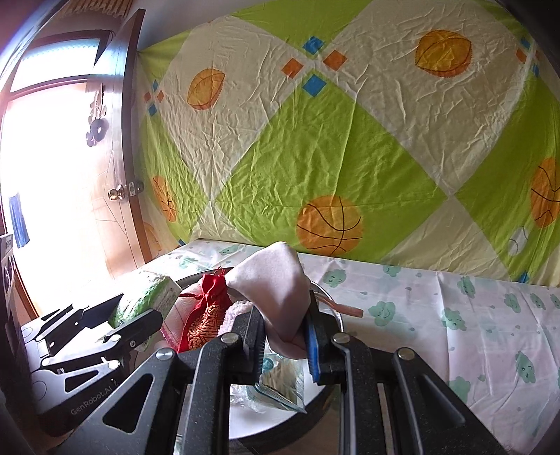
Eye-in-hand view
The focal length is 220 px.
Say the depth of the pale pink cloth seen at (272, 279).
The depth of the pale pink cloth seen at (272, 279) is 4.0 in.
How much distance lies between the red embroidered pouch seen at (206, 322) and the pale pink cloth seen at (272, 279), point to point?
In the real scene, the red embroidered pouch seen at (206, 322) and the pale pink cloth seen at (272, 279) are separated by 6.1 in, point to point.
What's the straight distance from the spot at (452, 197) over to the cloud-print cloth seen at (455, 315)?
A string stretched from the spot at (452, 197) to the cloud-print cloth seen at (455, 315) would measure 8.4 in.
How far is the red embroidered pouch seen at (206, 322) from where the picture was taken?
Relative to the camera, the red embroidered pouch seen at (206, 322) sits at a depth of 8.4 in.
In terms of depth, which comes first from the camera: the spot at (303, 131) or the cloud-print cloth seen at (455, 315)?
The spot at (303, 131) and the cloud-print cloth seen at (455, 315) differ in depth, and the closer of them is the cloud-print cloth seen at (455, 315).
